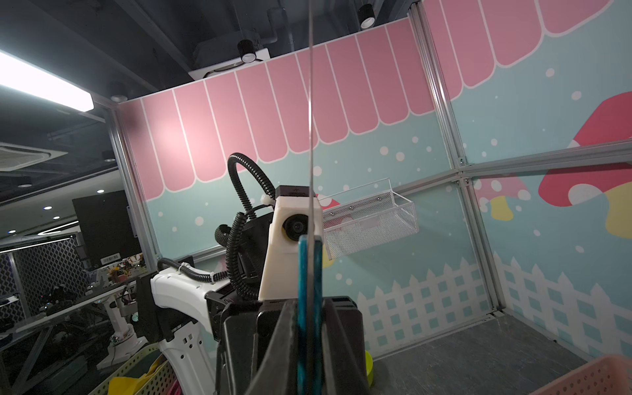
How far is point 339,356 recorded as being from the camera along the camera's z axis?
0.06 metres

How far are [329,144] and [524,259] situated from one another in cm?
62.3

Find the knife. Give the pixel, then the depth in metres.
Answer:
[309, 273], 0.079 metres

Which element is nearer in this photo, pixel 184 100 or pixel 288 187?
pixel 288 187

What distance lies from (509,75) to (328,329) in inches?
27.68

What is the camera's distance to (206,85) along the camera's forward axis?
72.5 centimetres

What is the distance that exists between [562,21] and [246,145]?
29.87 inches

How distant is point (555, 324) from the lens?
564mm

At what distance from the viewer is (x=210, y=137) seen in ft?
2.37

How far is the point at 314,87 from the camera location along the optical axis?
73.3 centimetres

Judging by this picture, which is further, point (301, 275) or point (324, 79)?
point (324, 79)

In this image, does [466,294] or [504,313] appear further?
[466,294]

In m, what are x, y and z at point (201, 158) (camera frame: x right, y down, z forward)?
(-0.355, -0.093, 0.722)

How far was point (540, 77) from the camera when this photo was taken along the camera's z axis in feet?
1.50

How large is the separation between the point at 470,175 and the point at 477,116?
0.541 ft

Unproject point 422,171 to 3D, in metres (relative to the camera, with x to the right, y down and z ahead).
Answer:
(0.373, -0.056, 0.737)

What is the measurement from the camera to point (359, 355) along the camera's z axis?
12.8cm

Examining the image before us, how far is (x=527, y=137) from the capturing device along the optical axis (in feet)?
1.68
